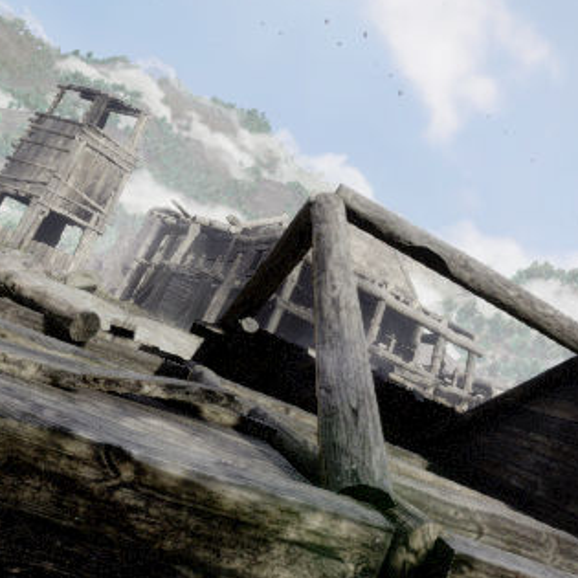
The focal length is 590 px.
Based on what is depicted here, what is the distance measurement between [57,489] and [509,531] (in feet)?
15.2

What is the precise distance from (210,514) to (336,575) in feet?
2.32

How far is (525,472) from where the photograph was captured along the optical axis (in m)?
8.84

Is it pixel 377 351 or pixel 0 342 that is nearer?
pixel 0 342

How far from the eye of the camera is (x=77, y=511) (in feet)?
8.62

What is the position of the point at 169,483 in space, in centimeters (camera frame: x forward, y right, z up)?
(274, -52, -86)

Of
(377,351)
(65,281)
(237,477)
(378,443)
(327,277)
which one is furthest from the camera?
(377,351)

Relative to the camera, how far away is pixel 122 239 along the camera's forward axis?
6630cm

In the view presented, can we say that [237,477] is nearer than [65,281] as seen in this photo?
Yes

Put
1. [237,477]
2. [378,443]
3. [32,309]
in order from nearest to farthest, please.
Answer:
1. [237,477]
2. [378,443]
3. [32,309]

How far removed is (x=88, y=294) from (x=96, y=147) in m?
10.4

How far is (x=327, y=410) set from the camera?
4153 millimetres

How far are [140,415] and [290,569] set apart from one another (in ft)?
5.36

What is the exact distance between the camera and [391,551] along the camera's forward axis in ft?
10.5

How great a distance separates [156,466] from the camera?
2.73 m

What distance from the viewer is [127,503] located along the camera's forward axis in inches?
106

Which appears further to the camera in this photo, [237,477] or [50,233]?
[50,233]

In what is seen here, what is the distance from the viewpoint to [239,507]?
2818mm

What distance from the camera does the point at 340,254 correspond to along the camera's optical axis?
20.6 feet

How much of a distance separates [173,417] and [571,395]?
6663 millimetres

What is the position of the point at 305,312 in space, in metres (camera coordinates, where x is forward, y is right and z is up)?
(22.93, 0.74, -0.89)

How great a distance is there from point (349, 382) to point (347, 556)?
1502mm

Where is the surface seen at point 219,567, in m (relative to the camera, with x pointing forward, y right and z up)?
(2.77, -0.30, -1.25)
